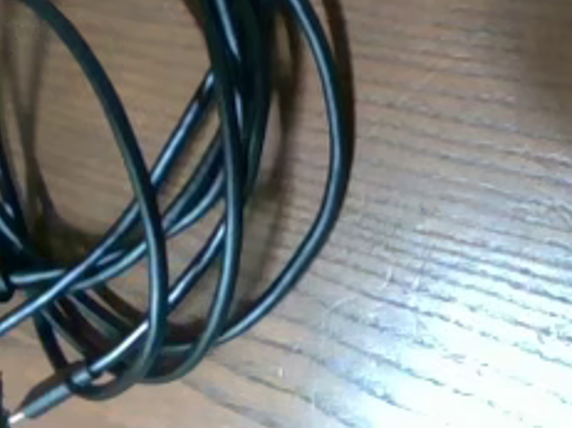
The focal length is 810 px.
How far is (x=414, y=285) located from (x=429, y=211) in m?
0.02

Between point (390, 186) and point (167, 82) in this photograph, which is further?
point (167, 82)

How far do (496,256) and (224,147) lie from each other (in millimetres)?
69

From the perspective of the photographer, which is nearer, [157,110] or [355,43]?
[355,43]

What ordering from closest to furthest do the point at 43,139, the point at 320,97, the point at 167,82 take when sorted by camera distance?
the point at 320,97, the point at 167,82, the point at 43,139

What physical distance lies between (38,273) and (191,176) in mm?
63

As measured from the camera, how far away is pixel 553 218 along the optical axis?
172 mm

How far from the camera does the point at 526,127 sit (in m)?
0.17

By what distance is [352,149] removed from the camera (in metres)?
0.20

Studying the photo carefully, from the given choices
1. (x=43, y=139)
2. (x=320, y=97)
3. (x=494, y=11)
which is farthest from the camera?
(x=43, y=139)

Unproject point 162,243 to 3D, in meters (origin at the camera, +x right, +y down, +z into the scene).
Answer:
(-0.029, 0.007, 0.196)

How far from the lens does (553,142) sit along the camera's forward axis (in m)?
0.17

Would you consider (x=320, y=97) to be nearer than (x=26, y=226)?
Yes

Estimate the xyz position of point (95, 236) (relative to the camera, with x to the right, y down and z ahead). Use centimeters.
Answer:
(-5.5, 0.6, 24.2)

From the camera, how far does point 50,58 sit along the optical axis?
24.2 cm

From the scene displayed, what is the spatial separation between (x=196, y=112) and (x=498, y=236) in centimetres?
8.4

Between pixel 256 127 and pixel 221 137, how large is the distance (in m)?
0.01

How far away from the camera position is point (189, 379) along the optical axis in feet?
0.76

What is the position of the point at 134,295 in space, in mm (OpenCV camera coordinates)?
(-42, 23, 236)

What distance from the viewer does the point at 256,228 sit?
212mm

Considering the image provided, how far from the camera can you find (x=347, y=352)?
20.3 cm

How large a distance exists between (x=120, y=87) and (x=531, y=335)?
5.12 inches

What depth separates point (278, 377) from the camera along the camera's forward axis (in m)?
0.21
